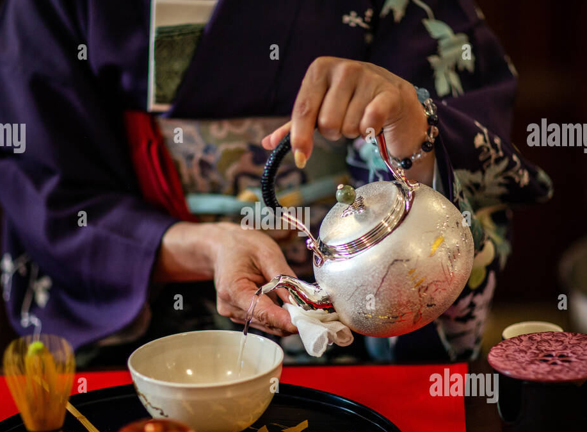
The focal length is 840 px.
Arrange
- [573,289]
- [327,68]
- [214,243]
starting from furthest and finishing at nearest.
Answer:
[573,289] > [214,243] > [327,68]

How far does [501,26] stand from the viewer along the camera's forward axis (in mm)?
2530

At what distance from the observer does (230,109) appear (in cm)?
107

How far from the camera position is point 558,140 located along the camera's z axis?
2.64 m

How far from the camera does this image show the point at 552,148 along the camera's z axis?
266 centimetres

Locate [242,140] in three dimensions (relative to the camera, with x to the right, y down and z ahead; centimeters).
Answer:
(-6, -10, 108)

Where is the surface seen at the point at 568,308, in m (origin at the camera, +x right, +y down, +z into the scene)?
(0.72, 0.24, 2.22)

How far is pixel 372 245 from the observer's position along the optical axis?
0.66 m

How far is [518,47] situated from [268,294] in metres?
1.95

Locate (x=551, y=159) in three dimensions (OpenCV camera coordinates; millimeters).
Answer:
(798, -175, 2638)

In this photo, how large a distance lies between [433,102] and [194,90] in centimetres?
32

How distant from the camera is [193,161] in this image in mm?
1093

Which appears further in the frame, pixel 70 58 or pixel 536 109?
pixel 536 109

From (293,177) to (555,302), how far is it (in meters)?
1.81

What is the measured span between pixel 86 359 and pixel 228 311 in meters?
0.30

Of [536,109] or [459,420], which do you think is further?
[536,109]

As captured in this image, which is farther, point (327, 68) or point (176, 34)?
point (176, 34)

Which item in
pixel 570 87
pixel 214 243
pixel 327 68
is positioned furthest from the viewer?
pixel 570 87

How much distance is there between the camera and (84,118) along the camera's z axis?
108 cm

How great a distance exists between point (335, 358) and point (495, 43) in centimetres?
46

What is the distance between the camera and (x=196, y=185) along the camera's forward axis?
3.62 ft

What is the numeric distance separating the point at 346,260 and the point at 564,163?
212 cm

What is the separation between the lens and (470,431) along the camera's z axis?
0.76m
